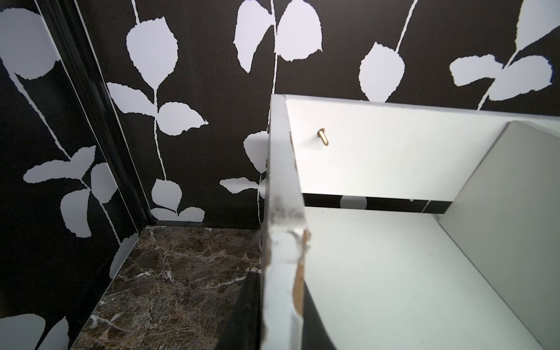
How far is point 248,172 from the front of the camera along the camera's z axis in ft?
1.446

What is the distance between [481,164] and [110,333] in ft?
1.754

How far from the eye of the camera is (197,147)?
404 mm

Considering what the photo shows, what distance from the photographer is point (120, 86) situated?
33.9cm

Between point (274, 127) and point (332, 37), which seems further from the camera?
point (332, 37)

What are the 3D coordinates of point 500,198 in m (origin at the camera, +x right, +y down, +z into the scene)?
(0.190, 0.023, 0.165)

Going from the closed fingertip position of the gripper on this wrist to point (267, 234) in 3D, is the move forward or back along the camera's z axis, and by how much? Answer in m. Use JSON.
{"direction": "back", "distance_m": 0.043}

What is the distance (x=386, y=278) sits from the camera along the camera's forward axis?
0.562ft

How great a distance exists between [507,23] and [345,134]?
0.387 metres

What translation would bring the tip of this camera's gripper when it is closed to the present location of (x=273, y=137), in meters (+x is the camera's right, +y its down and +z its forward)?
(-0.001, -0.064, -0.008)

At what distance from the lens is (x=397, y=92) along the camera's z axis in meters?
0.357

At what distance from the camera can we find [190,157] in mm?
416

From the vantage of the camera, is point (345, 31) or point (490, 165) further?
point (345, 31)

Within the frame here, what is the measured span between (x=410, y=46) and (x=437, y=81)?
0.282ft

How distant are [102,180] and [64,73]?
0.584 feet

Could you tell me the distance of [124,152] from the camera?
399 millimetres

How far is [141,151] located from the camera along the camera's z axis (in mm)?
407

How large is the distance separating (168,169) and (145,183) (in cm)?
6.9

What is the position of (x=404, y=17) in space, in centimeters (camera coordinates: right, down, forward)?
(19.5, -21.5, 29.5)

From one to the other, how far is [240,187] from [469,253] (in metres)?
0.388

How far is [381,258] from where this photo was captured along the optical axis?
187 millimetres

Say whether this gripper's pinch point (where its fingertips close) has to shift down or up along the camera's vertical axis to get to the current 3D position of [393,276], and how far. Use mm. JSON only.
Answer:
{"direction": "down", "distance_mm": 38}

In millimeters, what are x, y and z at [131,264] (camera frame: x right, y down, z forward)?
(-296, 184, 404)

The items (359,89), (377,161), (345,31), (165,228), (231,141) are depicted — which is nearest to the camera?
(377,161)

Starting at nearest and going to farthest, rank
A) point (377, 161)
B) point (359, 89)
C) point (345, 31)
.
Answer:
point (377, 161)
point (345, 31)
point (359, 89)

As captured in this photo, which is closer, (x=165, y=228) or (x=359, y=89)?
(x=359, y=89)

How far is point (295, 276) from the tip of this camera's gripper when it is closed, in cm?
5.1
